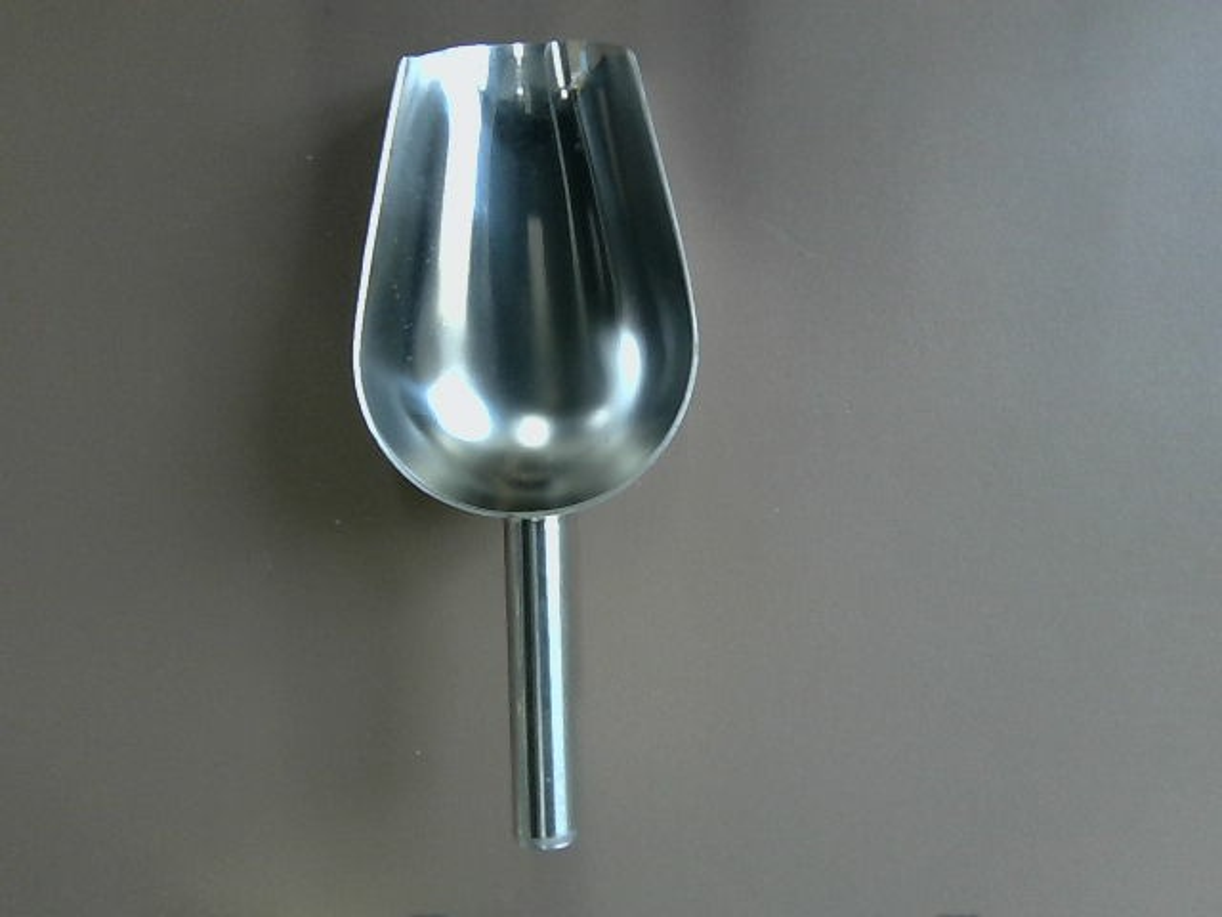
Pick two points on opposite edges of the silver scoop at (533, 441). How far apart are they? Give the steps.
Real size ≈ 8.1 cm
Edges: (367, 422), (656, 456)
Size in pixels = √((656 − 367)² + (456 − 422)²) = 291 px
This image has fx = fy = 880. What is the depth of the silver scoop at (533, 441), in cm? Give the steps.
Distance = focal length × real size ÷ size in pixels = 880 × 8.1 ÷ 291 = 24.5 cm
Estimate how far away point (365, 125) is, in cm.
28.0
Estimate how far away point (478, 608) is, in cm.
29.8
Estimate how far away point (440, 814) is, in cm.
30.7
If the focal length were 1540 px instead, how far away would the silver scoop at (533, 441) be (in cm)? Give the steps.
Distance = focal length × real size ÷ size in pixels = 1540 × 8.1 ÷ 291 = 42.9 cm
